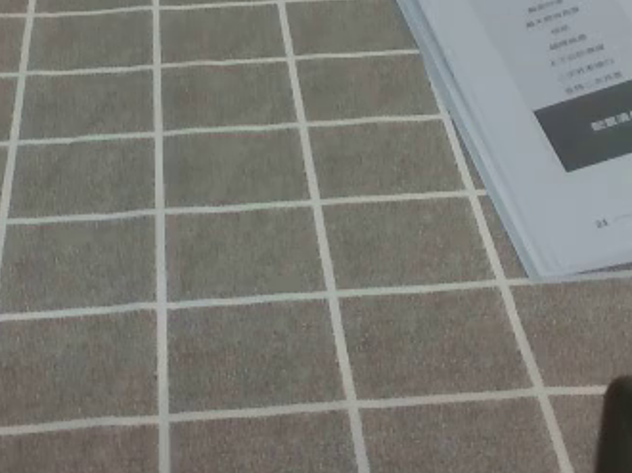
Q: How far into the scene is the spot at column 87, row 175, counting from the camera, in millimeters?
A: 379 mm.
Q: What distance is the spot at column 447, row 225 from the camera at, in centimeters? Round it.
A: 36 cm.
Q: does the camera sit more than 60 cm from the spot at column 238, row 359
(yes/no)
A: No.
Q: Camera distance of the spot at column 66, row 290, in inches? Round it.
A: 13 in.
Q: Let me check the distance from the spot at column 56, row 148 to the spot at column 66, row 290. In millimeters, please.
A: 67 mm.
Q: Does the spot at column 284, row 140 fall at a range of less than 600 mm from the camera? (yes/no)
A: Yes.
